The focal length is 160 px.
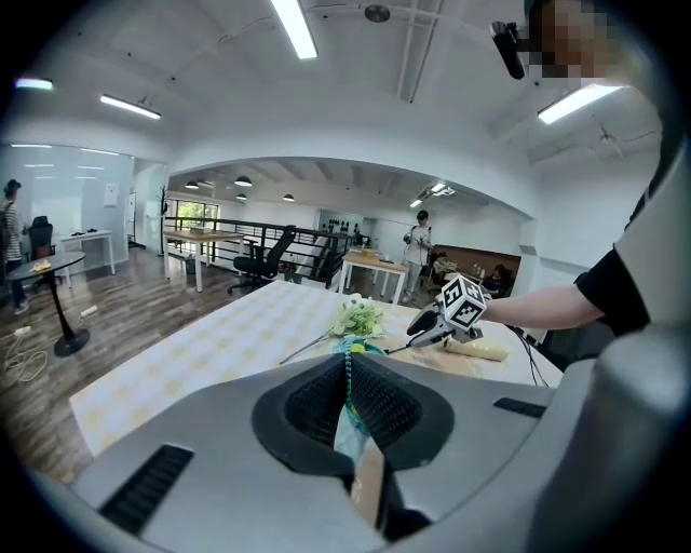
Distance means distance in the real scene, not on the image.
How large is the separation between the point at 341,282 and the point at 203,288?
7.228 feet

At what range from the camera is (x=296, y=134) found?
89.38 inches

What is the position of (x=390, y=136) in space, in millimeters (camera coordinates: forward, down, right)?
(2149, -2274, 731)

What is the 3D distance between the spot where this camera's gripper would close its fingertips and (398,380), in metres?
0.05

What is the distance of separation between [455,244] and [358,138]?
420.0 centimetres

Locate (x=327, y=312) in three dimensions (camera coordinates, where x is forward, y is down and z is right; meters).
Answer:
(0.541, 0.126, -0.060)

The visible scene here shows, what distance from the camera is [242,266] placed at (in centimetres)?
205.5

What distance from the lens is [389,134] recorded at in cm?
214.2

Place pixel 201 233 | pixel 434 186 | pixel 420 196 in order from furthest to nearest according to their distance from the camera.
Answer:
pixel 420 196 > pixel 434 186 > pixel 201 233

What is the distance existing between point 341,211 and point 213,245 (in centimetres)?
365.8

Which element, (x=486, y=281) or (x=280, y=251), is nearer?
(x=280, y=251)

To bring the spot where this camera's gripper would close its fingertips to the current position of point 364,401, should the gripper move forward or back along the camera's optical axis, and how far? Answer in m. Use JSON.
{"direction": "back", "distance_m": 0.026}

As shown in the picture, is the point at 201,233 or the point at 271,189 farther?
the point at 271,189

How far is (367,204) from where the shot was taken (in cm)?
486.4

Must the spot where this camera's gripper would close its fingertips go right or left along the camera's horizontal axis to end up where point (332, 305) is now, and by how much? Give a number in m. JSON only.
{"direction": "left", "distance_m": 0.059}

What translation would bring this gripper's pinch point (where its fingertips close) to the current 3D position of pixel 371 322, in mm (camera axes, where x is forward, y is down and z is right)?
(331, 78, 65)

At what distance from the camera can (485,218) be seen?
349.4cm

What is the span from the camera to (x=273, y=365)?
0.28 metres

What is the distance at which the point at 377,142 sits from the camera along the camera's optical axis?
86.47 inches

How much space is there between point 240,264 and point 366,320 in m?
2.23

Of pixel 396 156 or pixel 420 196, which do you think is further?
pixel 420 196

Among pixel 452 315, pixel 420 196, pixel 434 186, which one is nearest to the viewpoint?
pixel 452 315

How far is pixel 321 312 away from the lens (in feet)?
1.75

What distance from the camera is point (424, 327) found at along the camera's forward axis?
384 millimetres

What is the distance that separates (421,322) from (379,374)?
1.185ft

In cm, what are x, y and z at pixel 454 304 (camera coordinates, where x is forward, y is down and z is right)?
(28.2, 5.6, 21.1)

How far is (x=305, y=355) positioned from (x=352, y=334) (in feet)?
0.43
